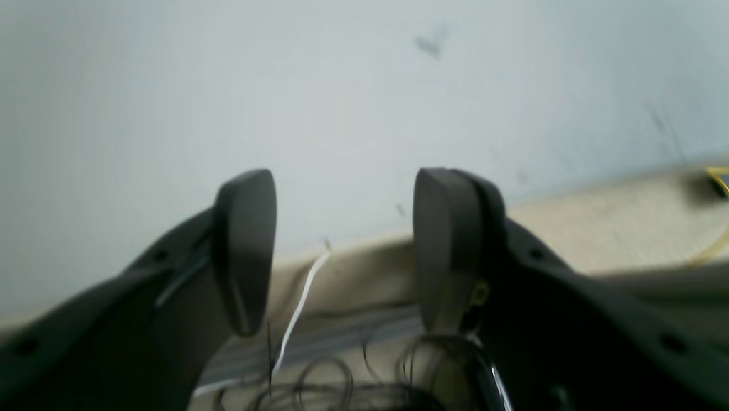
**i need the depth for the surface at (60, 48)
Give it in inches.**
8.3 inches.

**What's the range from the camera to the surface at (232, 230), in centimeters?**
8.7 centimeters.

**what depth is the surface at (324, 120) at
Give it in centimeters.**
18.8 centimeters.

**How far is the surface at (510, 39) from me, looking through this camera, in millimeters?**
188 millimeters.

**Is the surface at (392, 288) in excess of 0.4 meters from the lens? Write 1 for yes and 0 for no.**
0

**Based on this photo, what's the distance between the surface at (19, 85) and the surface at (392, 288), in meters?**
0.231 meters.

